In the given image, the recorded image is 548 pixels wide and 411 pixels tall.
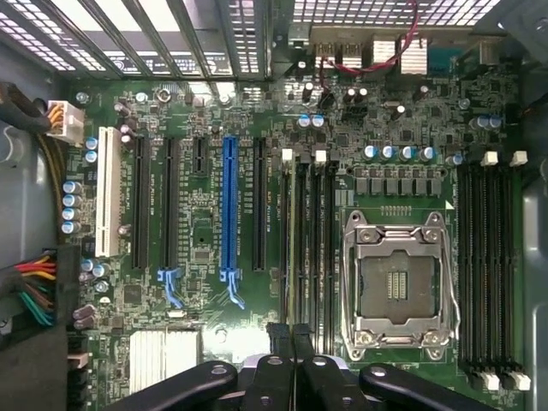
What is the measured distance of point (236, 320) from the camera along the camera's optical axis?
9.14 inches

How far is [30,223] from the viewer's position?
8.26 inches

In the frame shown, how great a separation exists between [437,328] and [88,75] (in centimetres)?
29.6

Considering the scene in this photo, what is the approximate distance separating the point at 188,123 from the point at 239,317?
5.49 inches

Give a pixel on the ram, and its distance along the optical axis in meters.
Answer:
(293, 248), 0.231 meters

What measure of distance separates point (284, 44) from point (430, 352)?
231 millimetres

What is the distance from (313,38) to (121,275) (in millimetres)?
204

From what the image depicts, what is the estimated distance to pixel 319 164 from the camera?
224mm

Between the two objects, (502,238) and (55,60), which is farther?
(502,238)

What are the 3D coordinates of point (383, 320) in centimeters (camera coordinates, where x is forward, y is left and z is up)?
(22.8, -7.5, -7.6)

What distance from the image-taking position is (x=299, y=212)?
0.766 ft

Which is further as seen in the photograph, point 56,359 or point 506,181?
point 506,181

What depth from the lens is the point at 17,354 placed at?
0.168 metres

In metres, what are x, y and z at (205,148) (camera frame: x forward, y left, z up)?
(0.234, 0.047, 0.042)

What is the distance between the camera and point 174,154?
0.230m

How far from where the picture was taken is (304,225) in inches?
9.19

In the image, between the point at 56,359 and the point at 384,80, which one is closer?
the point at 56,359

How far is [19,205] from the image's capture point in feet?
0.659

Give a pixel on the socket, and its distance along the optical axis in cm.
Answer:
[398,283], 23.2 cm
